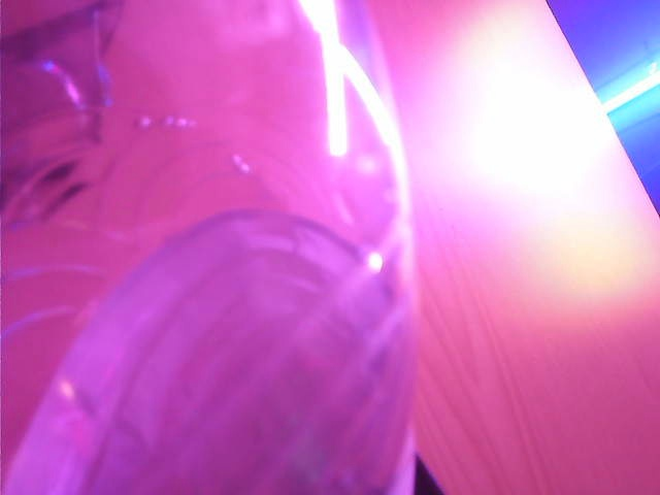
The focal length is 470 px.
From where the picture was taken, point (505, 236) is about 33.8 cm away.
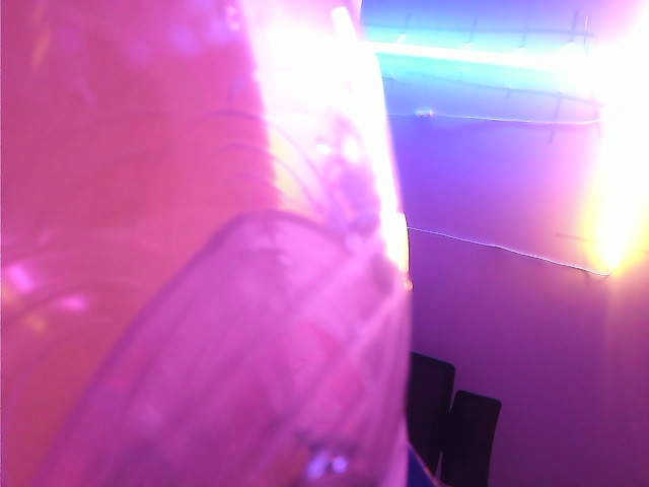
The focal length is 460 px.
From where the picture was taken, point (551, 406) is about 167.8 cm away.
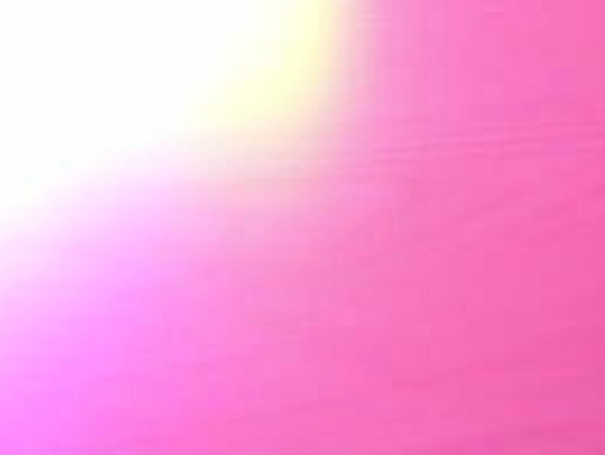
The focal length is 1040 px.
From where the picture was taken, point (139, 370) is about 32.8 cm away.
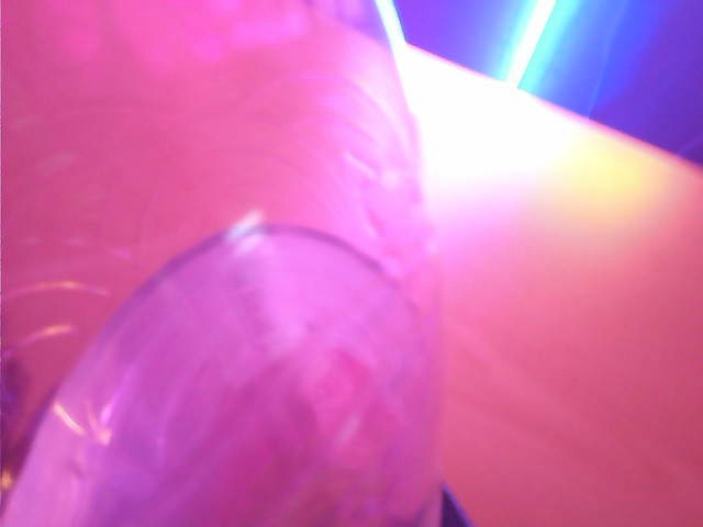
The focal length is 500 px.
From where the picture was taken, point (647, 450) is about 28.6 cm away.
